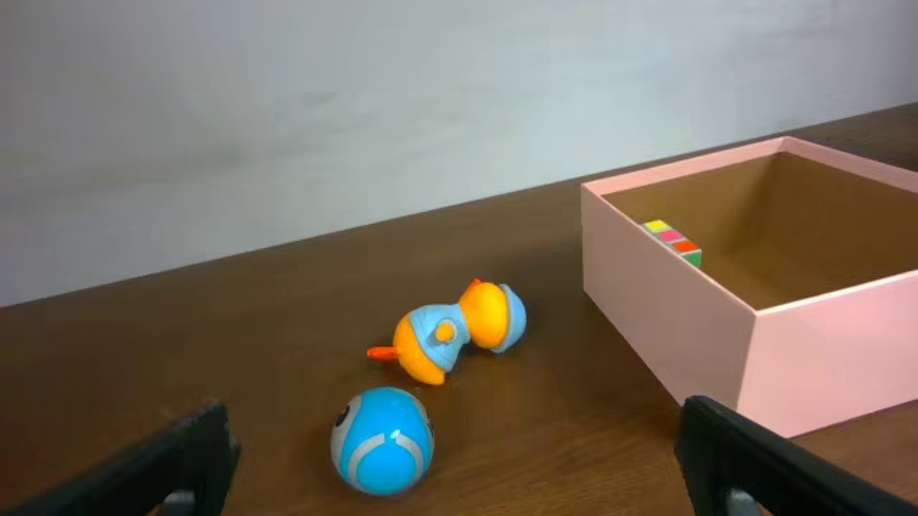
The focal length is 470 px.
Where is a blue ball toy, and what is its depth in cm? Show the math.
Position in the image: (383, 429)
Opposite edges: (332, 441), (432, 441)
Apparent span = 432 − 332 = 100 px
Actual span ≈ 5.6 cm
Depth = focal length × actual span ÷ apparent span = 470 × 5.6 ÷ 100 = 26.3 cm
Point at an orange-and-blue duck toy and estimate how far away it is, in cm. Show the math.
Position in the image: (482, 321)
Opposite edges: (399, 361), (518, 299)
Apparent span = √((518 − 399)² + (361 − 299)²) = 134 px
Actual span ≈ 9.9 cm
Depth = focal length × actual span ÷ apparent span = 470 × 9.9 ÷ 134 = 34.7 cm
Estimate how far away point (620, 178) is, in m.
0.372
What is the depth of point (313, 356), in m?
0.404
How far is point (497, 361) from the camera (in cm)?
36.1
